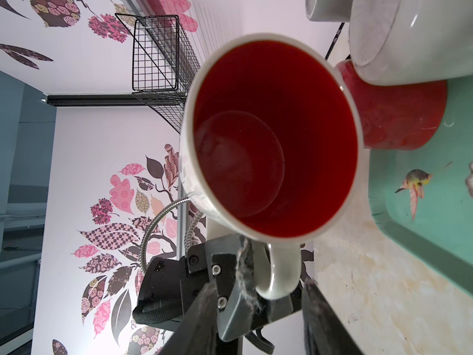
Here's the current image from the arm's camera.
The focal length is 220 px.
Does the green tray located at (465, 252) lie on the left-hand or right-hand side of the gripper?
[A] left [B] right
[B]
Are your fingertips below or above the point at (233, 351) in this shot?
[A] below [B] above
[B]
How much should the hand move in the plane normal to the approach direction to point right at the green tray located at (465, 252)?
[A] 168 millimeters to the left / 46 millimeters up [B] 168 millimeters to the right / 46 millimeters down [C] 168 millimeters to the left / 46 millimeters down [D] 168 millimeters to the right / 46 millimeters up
[B]
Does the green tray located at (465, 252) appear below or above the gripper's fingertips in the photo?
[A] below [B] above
[B]
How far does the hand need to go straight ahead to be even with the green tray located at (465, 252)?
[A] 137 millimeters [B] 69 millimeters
[B]
